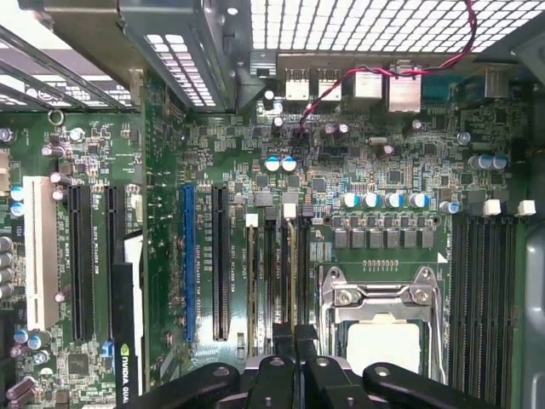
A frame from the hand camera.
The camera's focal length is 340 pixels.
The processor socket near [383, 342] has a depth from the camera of 7.8 inches.
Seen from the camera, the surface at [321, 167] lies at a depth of 7.9 inches.
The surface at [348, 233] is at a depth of 7.9 inches.
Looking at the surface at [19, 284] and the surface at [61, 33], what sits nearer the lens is the surface at [61, 33].
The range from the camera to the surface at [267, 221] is 7.4 inches.
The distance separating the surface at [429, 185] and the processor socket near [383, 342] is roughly 3.8 inches.
